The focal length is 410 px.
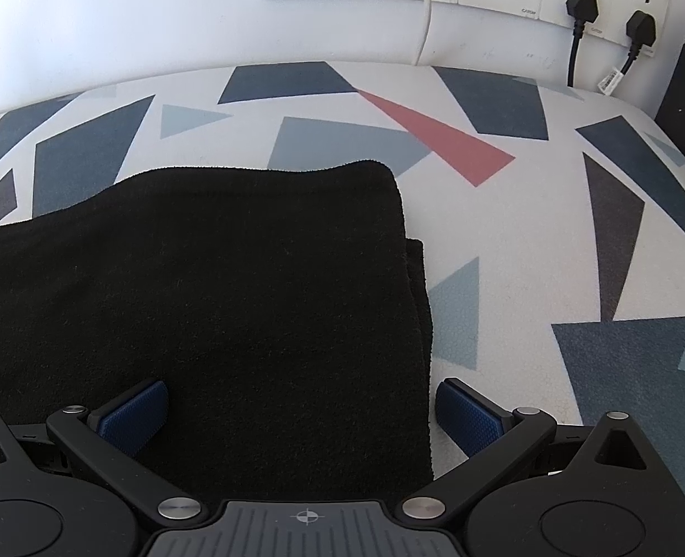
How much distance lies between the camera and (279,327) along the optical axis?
0.135m

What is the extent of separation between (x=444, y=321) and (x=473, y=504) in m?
0.122

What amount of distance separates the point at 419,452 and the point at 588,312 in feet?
0.429

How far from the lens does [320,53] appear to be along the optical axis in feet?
1.086

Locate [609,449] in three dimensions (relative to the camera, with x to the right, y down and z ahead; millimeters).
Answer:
(61, 37, 74)

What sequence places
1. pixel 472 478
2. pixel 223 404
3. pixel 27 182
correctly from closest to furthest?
pixel 472 478 → pixel 223 404 → pixel 27 182

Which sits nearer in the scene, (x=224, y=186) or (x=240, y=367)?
(x=240, y=367)

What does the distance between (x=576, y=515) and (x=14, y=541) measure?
0.084 metres

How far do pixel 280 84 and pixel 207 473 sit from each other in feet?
0.927

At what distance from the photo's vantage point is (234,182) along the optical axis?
17.8cm

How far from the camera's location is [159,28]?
11.96 inches

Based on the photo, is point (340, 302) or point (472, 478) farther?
point (340, 302)

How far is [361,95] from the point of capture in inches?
11.47

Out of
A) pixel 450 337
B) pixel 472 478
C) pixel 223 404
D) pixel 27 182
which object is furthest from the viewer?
pixel 27 182

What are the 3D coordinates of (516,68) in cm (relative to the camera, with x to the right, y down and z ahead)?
(16.5, -19.2, 32.8)

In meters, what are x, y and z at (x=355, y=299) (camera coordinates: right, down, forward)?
(0.005, 0.007, 0.144)

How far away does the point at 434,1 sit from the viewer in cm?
28.9

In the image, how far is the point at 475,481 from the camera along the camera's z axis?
64 mm

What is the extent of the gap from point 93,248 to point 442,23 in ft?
1.045

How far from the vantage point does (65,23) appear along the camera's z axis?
0.929ft

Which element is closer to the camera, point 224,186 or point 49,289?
point 49,289

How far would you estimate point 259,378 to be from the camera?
124 millimetres

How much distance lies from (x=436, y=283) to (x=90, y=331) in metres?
0.147
